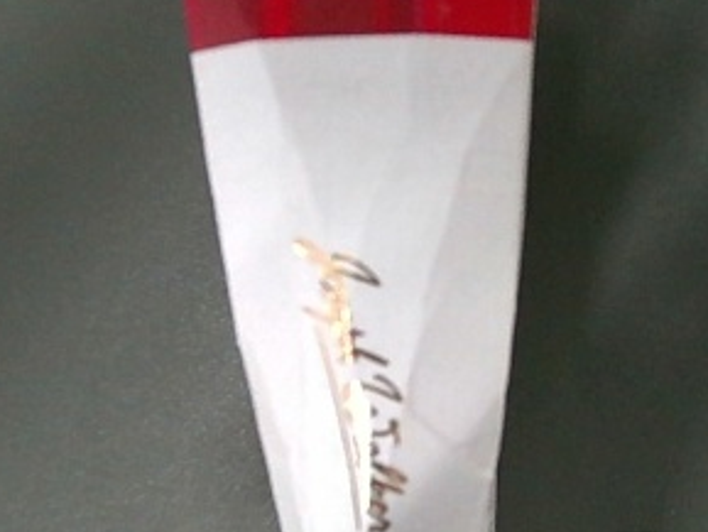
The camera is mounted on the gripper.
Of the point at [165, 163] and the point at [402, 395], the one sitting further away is the point at [165, 163].
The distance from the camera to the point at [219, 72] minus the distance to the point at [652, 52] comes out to -9.0 cm.
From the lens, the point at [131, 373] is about 22.3 cm away.
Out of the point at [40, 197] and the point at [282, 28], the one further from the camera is the point at [40, 197].
